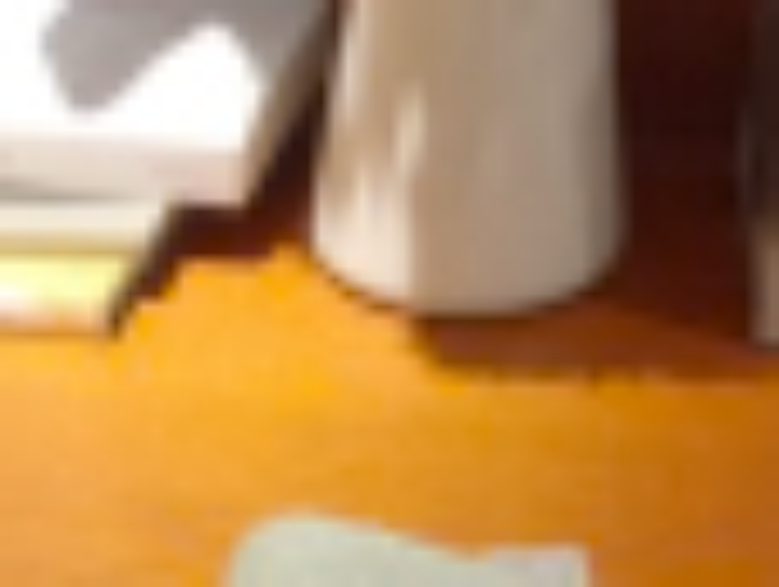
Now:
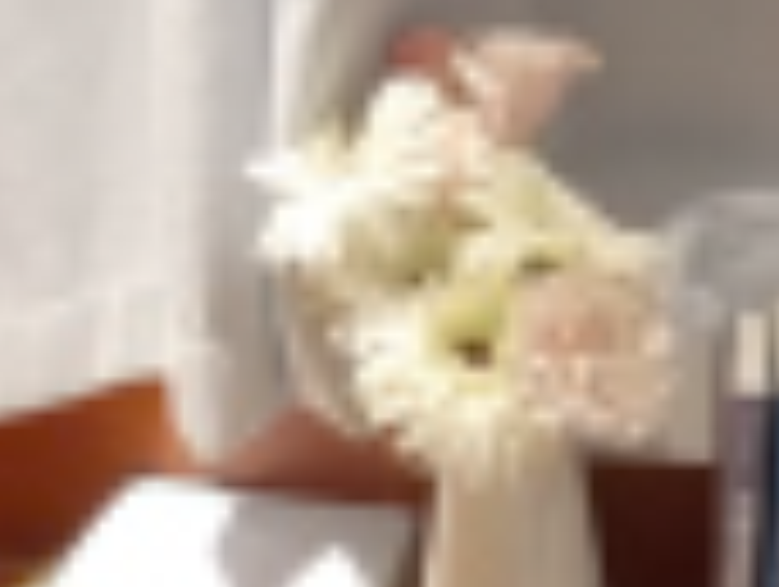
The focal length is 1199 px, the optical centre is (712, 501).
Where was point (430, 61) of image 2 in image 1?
out of view
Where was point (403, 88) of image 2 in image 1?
out of view
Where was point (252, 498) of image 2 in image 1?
out of view
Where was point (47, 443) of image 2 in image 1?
out of view
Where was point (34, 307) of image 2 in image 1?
out of view
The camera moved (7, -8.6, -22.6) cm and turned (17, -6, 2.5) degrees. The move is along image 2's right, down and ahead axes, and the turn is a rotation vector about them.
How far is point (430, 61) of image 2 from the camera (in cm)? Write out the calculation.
In image 1: out of view, so can't triangulate
Depth ≈ 58.1 cm
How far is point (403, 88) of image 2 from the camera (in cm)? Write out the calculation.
In image 1: out of view, so can't triangulate
Depth ≈ 56.0 cm
